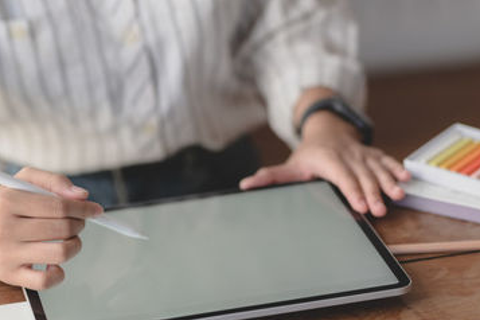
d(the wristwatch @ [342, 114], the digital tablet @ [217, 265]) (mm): 296
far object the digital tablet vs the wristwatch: wristwatch
